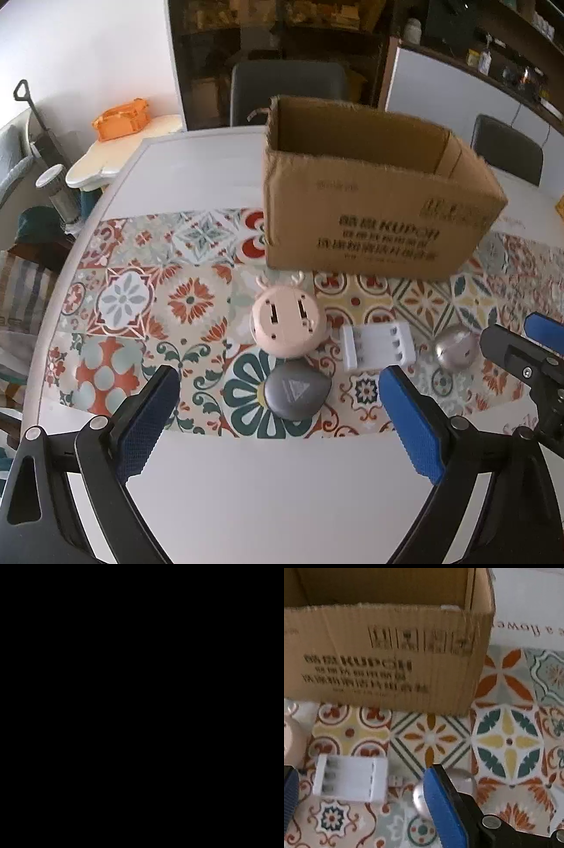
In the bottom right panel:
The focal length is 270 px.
(1) Which is closest to the camera between the open cardboard box at pixel [379, 652] and the white battery holder at pixel [351, 779]?
1. the open cardboard box 2. the white battery holder
Solution: 1
(2) What's the distance between the white battery holder at pixel [351, 779] and the open cardboard box at pixel [379, 652]?
1. 13.1 cm 2. 5.5 cm 3. 8.5 cm
Solution: 1
(3) Next: the spot at pixel [503, 571] or the spot at pixel [396, 711], which is closer to the camera?
1. the spot at pixel [396, 711] 2. the spot at pixel [503, 571]
Solution: 1
(4) I'd like the distance from the camera to the spot at pixel [457, 834].
1. 15.8 cm 2. 8.2 cm 3. 4.2 cm
Solution: 2
